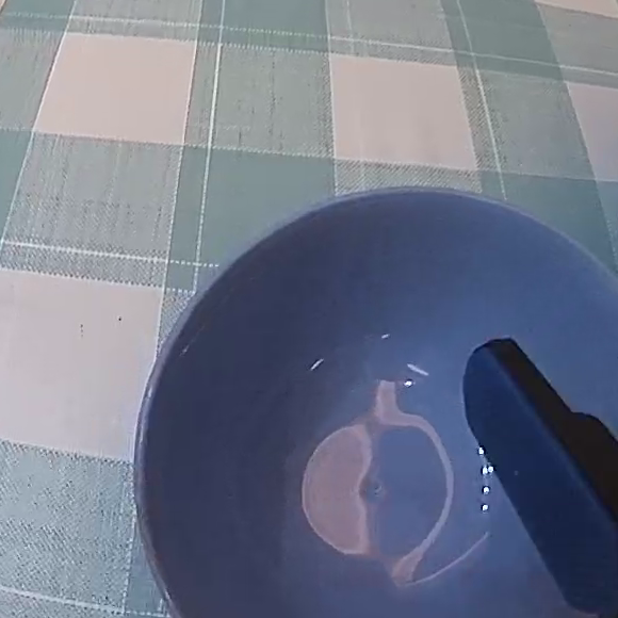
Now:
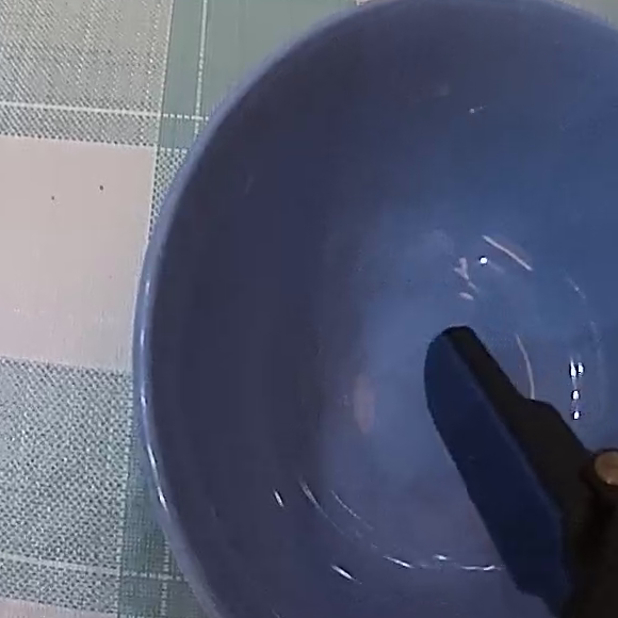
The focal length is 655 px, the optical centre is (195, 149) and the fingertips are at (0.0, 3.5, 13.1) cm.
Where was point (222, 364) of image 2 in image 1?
[198, 463]
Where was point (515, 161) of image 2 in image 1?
[444, 315]
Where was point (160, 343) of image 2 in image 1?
[153, 441]
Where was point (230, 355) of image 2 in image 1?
[205, 456]
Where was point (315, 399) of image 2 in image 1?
[276, 487]
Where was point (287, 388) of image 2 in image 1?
[252, 479]
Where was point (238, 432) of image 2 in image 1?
[211, 509]
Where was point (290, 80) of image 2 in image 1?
[271, 253]
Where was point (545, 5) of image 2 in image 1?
[476, 199]
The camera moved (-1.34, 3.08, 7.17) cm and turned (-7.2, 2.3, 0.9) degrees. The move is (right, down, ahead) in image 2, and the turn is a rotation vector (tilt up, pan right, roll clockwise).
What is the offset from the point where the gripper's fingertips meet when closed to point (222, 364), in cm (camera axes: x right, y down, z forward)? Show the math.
In image 1: (198, 463)
Lens distortion: noticeable, but triangulation still works here
With the camera's turn undone = (198, 463) rotated by (7.2, -2.3, -0.9) degrees = (176, 367)
Shift in x = 176 - 222 = -46 px
Pixels from centre = 176 - 195 = -19 px
Depth = (focal length * move right - pixels from centre * move ahead) / shift = (655 * (-1.34) - (-19) * 7.17) / (-46) = (-877.7 - (-136.23)) / (-46) = -741.47 / (-46) = 16.1 cm
Right of the camera ~ 0.7 cm
Down from the camera ~ 5.5 cm
From the fingertips = (right, down, depth) - fingertips = (0.7, 5.5, 16.1) - (0.0, 3.5, 13.1) = (0.7, 2.0, 3.0) cm
Between the fingers? no
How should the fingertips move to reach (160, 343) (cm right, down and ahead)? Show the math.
In image 1: (153, 441)
Lens distortion: too large to triangulate
Estimated depth ~ 13.2 cm
Right of the camera = (x - centre x) * depth / focal length = (160 - 195) * 13.2 / 655 = -0.7 cm
Down from the camera = (y - centre y) * depth / focal length = (343 - 149) * 13.2 / 655 = 3.9 cm
From the fingertips = (right, down, depth) - fingertips = (-0.7, 3.9, 13.2) - (0.0, 3.5, 13.1) = (-0.7, 0.4, 0.1) cm
Between the fingers? yes
